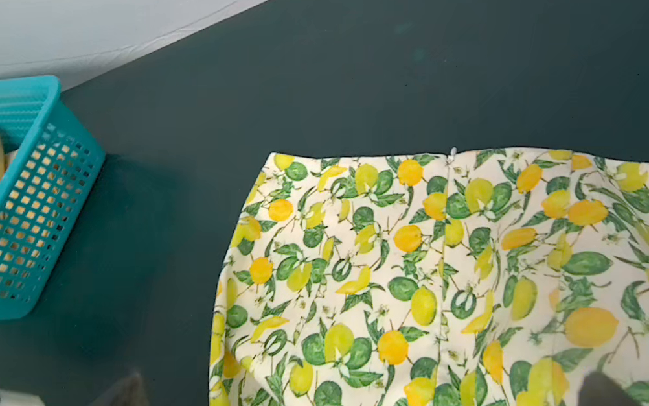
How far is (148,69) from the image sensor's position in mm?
621

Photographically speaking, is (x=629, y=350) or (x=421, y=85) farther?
(x=421, y=85)

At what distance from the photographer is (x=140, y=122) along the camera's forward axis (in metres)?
0.579

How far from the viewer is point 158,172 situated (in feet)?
1.722

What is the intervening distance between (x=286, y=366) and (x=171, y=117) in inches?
13.27

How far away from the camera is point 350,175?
1.326 ft

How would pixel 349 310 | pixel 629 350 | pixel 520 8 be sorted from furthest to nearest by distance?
pixel 520 8, pixel 349 310, pixel 629 350

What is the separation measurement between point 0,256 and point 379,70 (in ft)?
1.376

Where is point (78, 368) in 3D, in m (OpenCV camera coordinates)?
(-0.234, 0.145, 0.463)

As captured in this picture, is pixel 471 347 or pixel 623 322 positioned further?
pixel 471 347

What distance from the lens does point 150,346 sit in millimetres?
433

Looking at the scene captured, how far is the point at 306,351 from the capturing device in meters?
0.354

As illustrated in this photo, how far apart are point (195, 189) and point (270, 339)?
18.9 centimetres

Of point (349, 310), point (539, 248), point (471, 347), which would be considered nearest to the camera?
point (539, 248)

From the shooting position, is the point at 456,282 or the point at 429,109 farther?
the point at 429,109

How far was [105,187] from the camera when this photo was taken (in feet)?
1.833

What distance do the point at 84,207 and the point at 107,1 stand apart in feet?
0.843

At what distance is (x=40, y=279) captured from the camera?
0.522 metres

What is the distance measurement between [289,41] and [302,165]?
0.168 metres

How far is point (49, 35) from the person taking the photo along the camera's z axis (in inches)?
24.74

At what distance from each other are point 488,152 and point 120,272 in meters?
0.389

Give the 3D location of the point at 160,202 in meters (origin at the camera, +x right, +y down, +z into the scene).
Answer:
(-0.178, -0.004, 0.504)

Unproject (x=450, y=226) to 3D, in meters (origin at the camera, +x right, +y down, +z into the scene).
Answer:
(0.102, 0.016, 0.343)
